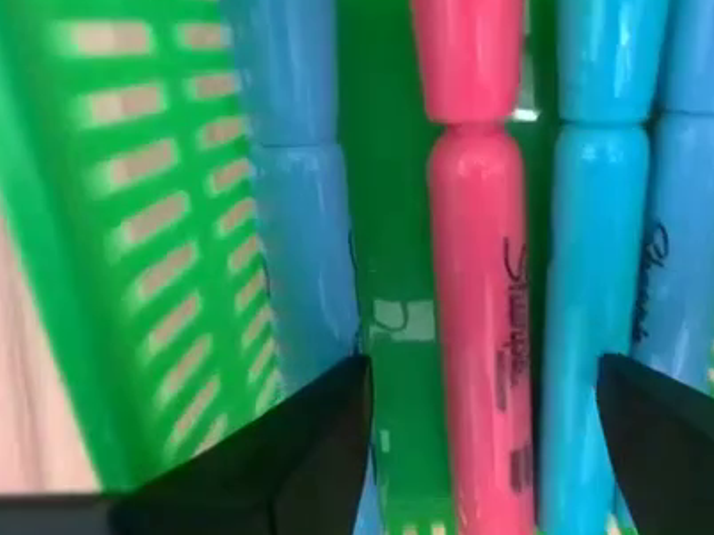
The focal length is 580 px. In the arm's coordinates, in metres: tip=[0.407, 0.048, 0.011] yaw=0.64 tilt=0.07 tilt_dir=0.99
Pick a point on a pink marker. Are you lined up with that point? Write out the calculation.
Pink marker: at (476, 297)
Where the gripper would land: (489, 379)
Error right in the image ~ -0.003 m
Error up in the image ~ 0.017 m
Image right, in the arm's axes = (cos(yaw), sin(yaw)) = (cos(0.64), sin(0.64)) = (0.802, 0.597)
Image up, in the arm's axes = (-sin(yaw), cos(yaw)) = (-0.597, 0.802)
Move = error right * image right + error up * image up = -0.003 * (0.802, 0.597) + 0.017 * (-0.597, 0.802) = (-0.013, 0.012) m
Goal = tip + move = (0.407, 0.048) + (-0.013, 0.012) = (0.394, 0.060) m
Length of the move = sqrt((-0.013)**2 + 0.012**2) = 0.018 m
Lined up (within 0.02 m)? 0.018 < 0.02, so yes
